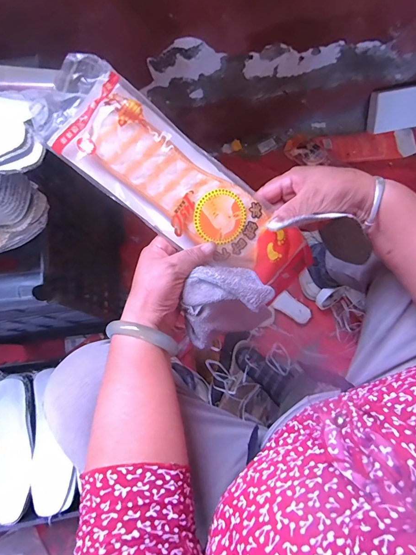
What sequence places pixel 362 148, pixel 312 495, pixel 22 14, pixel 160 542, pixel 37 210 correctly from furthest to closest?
pixel 362 148 > pixel 22 14 > pixel 37 210 > pixel 160 542 > pixel 312 495

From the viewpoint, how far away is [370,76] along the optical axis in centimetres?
86.1

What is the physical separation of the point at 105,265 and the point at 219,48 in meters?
0.488

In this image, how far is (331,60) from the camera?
0.764 m

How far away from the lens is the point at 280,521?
0.233 meters

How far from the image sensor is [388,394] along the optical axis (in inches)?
11.63

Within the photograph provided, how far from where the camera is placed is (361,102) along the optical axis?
36.88 inches

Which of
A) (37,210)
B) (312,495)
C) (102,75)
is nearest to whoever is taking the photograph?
(312,495)

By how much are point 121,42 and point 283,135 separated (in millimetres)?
527

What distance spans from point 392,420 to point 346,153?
87.0 cm

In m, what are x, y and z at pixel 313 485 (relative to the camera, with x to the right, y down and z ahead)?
(0.077, 0.152, 0.245)

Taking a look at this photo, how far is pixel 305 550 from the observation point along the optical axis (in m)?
0.210

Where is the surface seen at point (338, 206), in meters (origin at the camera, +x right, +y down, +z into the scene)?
(0.137, -0.074, 0.354)

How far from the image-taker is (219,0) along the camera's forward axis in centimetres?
57.0

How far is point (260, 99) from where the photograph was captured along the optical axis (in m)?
0.829

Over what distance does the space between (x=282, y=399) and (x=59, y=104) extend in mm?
737

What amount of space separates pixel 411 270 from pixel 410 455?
20.7 centimetres

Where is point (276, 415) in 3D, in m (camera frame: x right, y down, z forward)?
(0.162, 0.326, 0.795)

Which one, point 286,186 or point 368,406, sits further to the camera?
point 286,186

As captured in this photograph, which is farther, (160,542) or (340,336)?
(340,336)

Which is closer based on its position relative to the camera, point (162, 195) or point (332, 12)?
point (162, 195)

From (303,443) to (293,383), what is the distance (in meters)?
0.536

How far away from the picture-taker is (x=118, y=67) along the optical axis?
0.631 m
